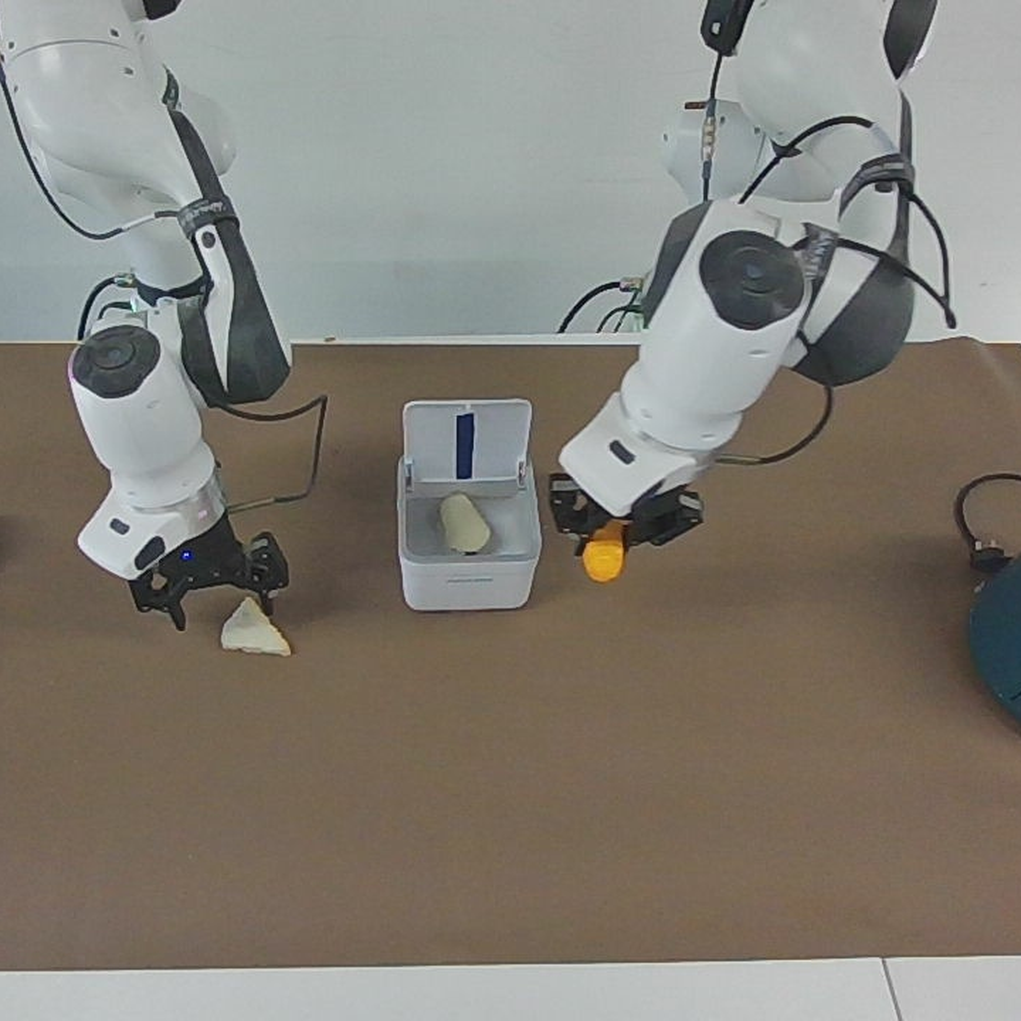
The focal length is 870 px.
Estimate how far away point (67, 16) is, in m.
0.696
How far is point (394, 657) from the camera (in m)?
0.957
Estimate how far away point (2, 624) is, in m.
0.968
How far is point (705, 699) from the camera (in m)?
0.937
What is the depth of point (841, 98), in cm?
66.4
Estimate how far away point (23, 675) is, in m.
0.933
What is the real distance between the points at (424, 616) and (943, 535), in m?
0.644
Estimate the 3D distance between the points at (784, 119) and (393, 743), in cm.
67.7
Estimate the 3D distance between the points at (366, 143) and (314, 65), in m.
0.175
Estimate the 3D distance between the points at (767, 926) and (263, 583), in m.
0.579
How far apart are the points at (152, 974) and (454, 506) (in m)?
0.562
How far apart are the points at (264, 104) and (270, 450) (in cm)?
83.3
